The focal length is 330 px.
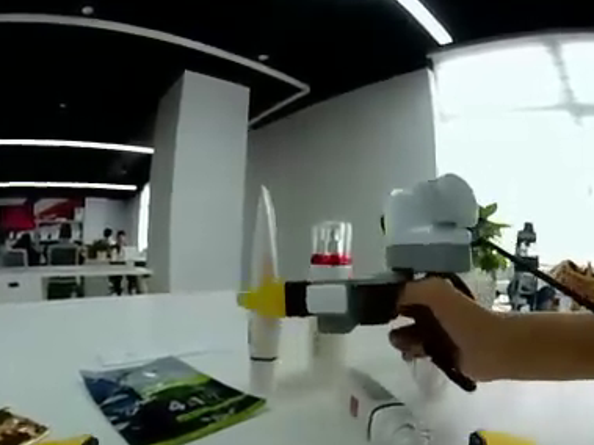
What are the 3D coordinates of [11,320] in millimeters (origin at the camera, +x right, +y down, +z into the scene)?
(-515, 148, 416)

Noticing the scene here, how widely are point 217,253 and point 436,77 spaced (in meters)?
2.45

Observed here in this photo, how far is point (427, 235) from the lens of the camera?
9.19 inches

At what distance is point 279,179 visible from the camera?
3.76 metres

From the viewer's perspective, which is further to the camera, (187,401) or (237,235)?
(237,235)

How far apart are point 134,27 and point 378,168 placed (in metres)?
2.32

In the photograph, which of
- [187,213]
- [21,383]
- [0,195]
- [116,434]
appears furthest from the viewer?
[0,195]

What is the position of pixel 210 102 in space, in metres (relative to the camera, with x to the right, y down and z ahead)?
(-0.780, -1.157, 2.928)

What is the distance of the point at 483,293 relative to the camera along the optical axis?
0.82m

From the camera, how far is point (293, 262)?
344.0 centimetres

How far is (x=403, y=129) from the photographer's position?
8.807 ft

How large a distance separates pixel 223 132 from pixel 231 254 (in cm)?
114.5

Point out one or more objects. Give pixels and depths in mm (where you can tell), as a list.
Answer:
- clear bottle [389, 417]
- green packet [170, 405]: 227 mm

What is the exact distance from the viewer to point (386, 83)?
113.13 inches

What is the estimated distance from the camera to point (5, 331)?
349 mm

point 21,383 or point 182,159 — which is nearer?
point 21,383

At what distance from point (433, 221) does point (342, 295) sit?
89mm

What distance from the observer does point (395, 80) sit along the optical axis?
9.166ft
